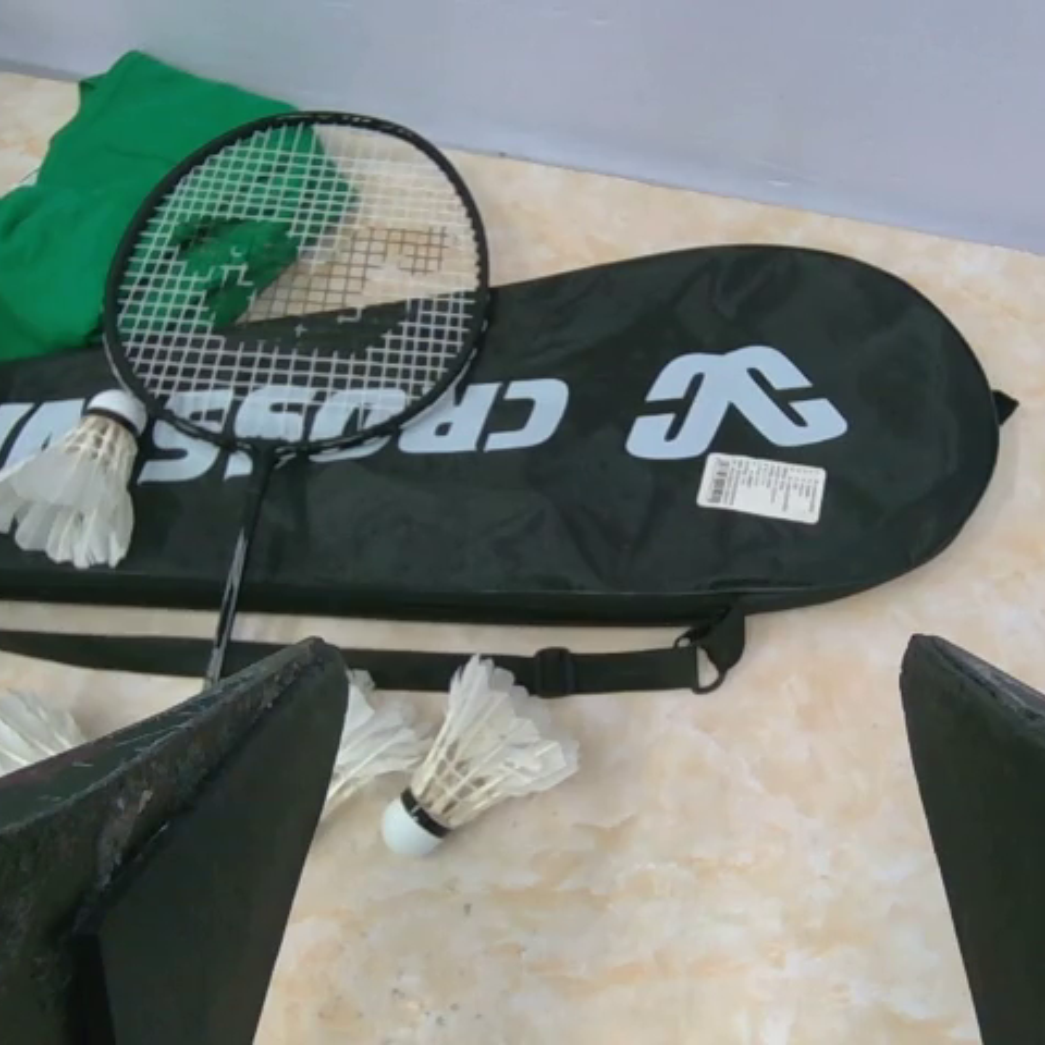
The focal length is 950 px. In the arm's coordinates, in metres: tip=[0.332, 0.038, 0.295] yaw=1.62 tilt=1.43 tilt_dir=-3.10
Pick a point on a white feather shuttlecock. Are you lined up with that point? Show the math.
White feather shuttlecock: pixel (386, 741)
Spot straight below the gripper: (611, 940)
Gap right in the picture ≈ -0.093 m
Gap up in the picture ≈ 0.069 m
Picture right, in the arm's axes = (cos(yaw), sin(yaw)) = (cos(1.62), sin(1.62)) = (-0.049, 0.999)
Picture up, in the arm's axes = (-sin(yaw), cos(yaw)) = (-0.999, -0.049)
Move = gap right × picture right + gap up × picture up = -0.093 × (-0.049, 0.999) + 0.069 × (-0.999, -0.049) = (-0.064, -0.096) m
New position = tip + move = (0.332, 0.038) + (-0.064, -0.096) = (0.268, -0.058) m
Length of the move = √((-0.064)² + (-0.096)²) = 0.115 m
Lined up (within 0.02 m)? 0.115 ≥ 0.02, so no
